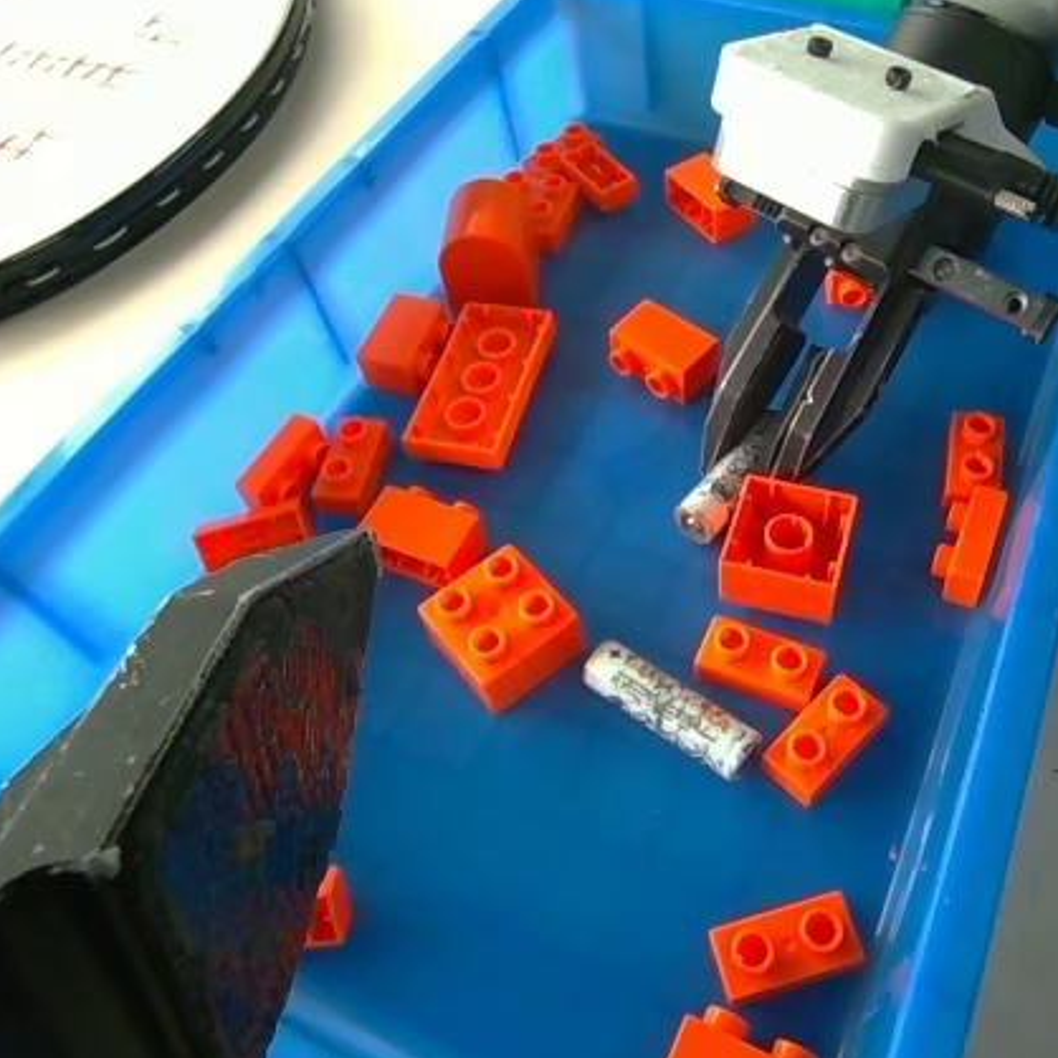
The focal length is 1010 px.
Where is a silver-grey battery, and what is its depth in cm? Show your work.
Position in the image: (649, 694)
Endpoints: (591, 659), (747, 759)
Apparent size = √((747 − 591)² + (759 − 659)²) = 185 px
True size ≈ 4.5 cm
Depth = focal length × true size ÷ apparent size = 1010 × 4.5 ÷ 185 = 24.6 cm
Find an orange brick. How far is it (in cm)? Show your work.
Position in the image: (502, 626)
Endpoints: (466, 576), (544, 679)
Apparent size = √((544 − 466)² + (679 − 576)²) = 129 px
True size ≈ 3.3 cm
Depth = focal length × true size ÷ apparent size = 1010 × 3.3 ÷ 129 = 25.8 cm
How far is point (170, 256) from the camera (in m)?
0.370
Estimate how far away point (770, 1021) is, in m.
0.203
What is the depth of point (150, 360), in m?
0.247
